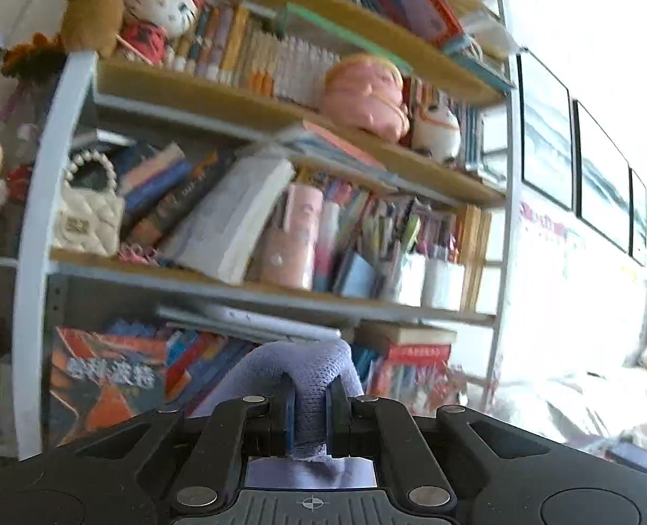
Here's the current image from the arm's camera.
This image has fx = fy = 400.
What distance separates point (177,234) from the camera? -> 57.9 centimeters.
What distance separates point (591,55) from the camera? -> 169.3 centimeters.
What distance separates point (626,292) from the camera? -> 214.0 centimeters.
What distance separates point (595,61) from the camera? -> 173.0 centimeters.
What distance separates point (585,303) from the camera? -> 173.1 centimeters.
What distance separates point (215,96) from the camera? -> 57.6 centimeters.
